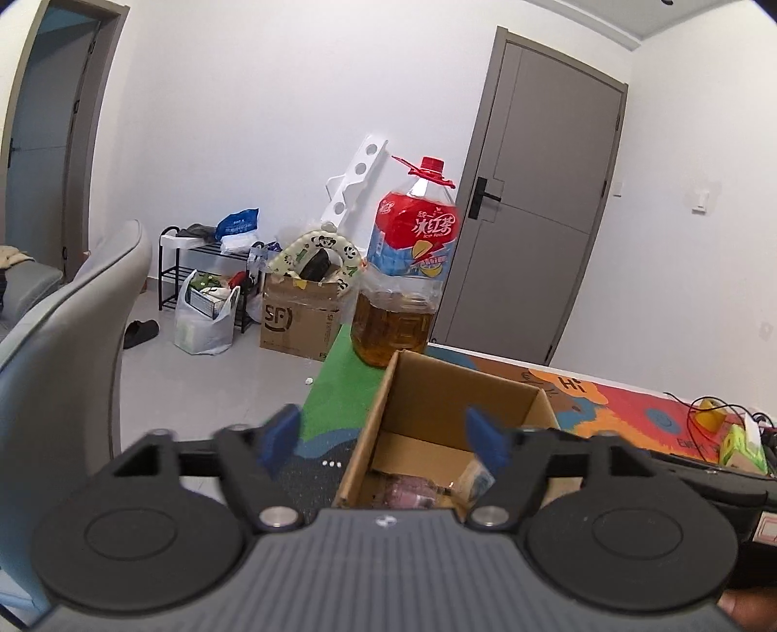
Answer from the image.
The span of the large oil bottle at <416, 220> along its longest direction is 293 mm.
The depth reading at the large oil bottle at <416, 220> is 435 mm.
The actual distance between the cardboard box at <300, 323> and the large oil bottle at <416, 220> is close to 1413 mm.
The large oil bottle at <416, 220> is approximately 110 mm in width.
